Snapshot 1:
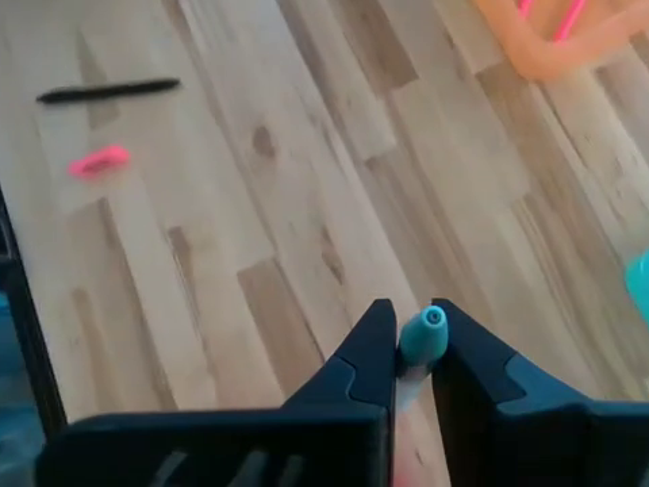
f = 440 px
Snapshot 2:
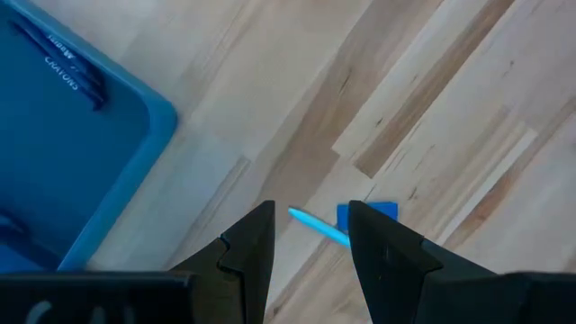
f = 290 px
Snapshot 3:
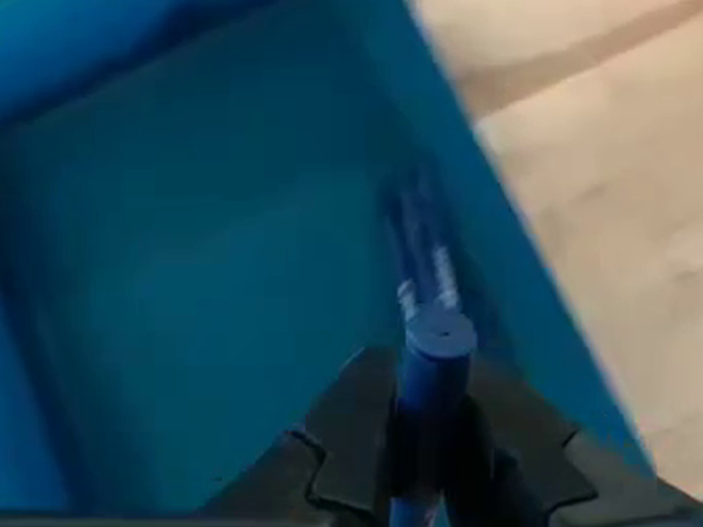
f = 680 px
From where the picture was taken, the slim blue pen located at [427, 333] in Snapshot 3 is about 8.0 cm away.
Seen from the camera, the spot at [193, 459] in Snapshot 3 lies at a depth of 26.0 cm.
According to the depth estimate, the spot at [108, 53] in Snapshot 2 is 23.2 cm from the camera.
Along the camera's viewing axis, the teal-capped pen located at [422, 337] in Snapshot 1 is 8.6 cm out.
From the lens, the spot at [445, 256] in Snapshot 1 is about 35.6 cm away.
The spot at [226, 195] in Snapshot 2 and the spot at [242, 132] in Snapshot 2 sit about 5.6 cm from each other.
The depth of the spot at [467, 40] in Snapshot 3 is 27.7 cm.
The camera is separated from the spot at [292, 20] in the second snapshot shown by 22.9 cm.
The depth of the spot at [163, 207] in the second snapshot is 25.2 cm.
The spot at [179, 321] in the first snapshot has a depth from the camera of 39.5 cm.
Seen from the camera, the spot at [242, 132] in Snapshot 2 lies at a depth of 24.3 cm.
